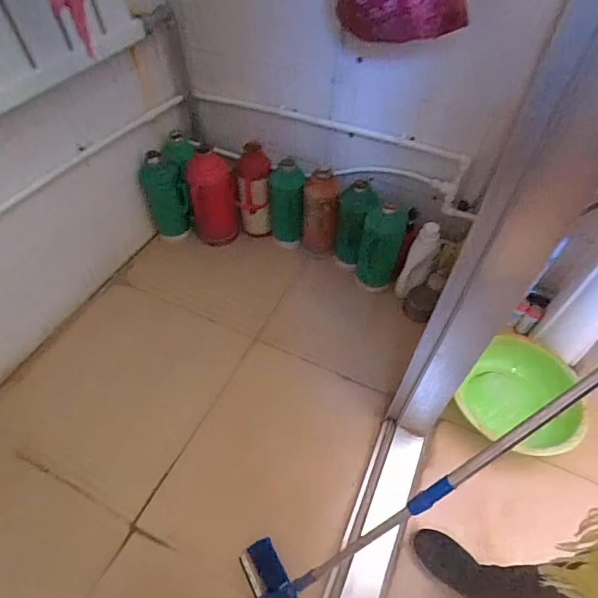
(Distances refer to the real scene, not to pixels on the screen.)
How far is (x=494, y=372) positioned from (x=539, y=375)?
0.13m

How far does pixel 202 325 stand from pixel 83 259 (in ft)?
1.66

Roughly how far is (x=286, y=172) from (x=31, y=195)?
2.740ft

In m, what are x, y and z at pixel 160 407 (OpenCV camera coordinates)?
(-0.465, 0.363, 1.356)

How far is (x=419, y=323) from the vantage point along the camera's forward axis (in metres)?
1.35

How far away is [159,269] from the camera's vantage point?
1.55 metres

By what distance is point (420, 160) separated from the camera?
1.27 metres

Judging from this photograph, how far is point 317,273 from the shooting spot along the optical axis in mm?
1410

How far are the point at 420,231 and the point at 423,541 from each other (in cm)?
87.0

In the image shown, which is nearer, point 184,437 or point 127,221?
point 184,437

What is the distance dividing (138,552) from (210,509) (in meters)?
0.19

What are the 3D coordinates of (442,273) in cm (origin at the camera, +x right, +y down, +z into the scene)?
(47.4, -8.5, 133.6)

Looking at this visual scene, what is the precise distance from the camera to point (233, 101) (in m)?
1.48

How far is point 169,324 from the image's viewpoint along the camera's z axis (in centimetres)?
140.8

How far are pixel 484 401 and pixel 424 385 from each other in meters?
0.30

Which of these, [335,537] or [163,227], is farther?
[163,227]

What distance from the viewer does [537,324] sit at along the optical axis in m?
1.24

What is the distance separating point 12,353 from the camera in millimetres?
1346

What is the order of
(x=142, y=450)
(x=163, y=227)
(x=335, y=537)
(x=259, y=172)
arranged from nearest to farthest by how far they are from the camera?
(x=335, y=537) < (x=142, y=450) < (x=259, y=172) < (x=163, y=227)

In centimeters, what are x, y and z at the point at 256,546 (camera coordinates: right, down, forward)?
(-9.7, 56.9, 92.9)

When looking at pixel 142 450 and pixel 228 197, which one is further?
pixel 228 197

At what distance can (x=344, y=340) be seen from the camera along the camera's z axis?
1.37m

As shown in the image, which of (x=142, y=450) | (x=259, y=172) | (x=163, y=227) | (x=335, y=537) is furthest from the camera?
(x=163, y=227)
